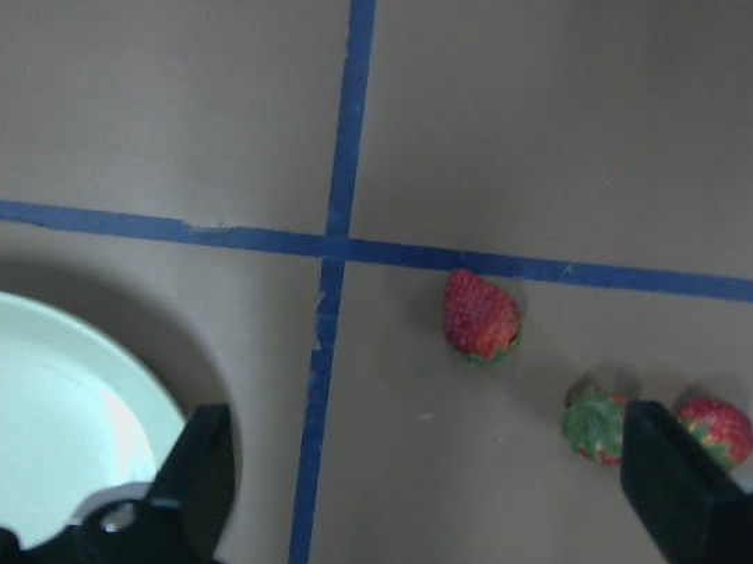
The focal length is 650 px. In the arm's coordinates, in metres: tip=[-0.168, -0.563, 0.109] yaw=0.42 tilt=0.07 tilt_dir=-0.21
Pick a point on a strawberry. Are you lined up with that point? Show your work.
Strawberry: at (481, 309)
Where the gripper would land: (394, 283)
Gap right in the picture ~ 0.032 m
Gap up in the picture ~ -0.004 m
Picture right, in the arm's axes = (cos(yaw), sin(yaw)) = (cos(0.42), sin(0.42)) = (0.913, 0.408)
Picture up, in the arm's axes = (-sin(yaw), cos(yaw)) = (-0.408, 0.913)
Move = gap right * picture right + gap up * picture up = 0.032 * (0.913, 0.408) + (-0.004) * (-0.408, 0.913) = (0.031, 0.009) m
Goal = tip + move = (-0.168, -0.563) + (0.031, 0.009) = (-0.137, -0.554) m
Length of the move = sqrt(0.031**2 + 0.009**2) = 0.032 m
Lined up (within 0.02 m)? 0.032 >= 0.02, so no
